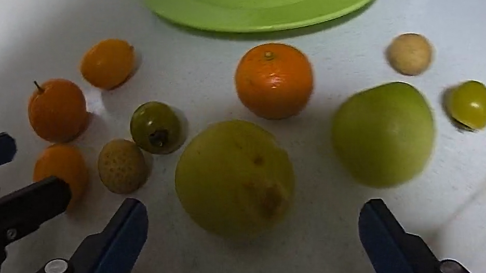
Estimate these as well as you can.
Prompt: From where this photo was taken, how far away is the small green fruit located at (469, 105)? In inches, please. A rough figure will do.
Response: 6 inches

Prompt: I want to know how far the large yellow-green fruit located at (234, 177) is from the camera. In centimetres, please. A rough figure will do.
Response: 11 centimetres

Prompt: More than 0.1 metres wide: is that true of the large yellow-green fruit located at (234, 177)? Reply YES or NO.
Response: NO

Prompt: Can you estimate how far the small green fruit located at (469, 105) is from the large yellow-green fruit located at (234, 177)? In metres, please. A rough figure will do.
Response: 0.13 metres

